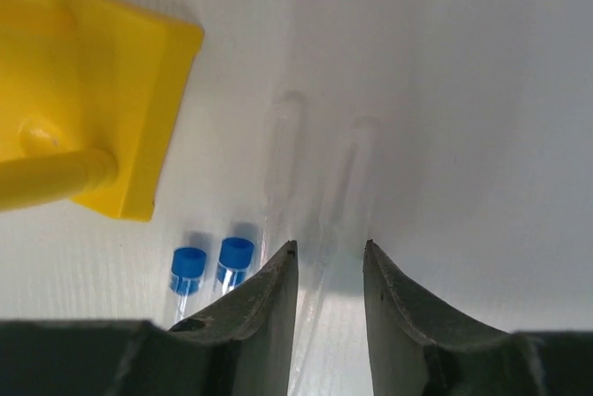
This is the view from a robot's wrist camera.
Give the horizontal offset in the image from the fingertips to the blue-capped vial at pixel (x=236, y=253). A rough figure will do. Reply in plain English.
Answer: Estimate: 36 mm to the left.
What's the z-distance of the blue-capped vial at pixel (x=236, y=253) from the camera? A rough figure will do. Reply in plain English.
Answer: The camera is 147 mm from the blue-capped vial at pixel (x=236, y=253).
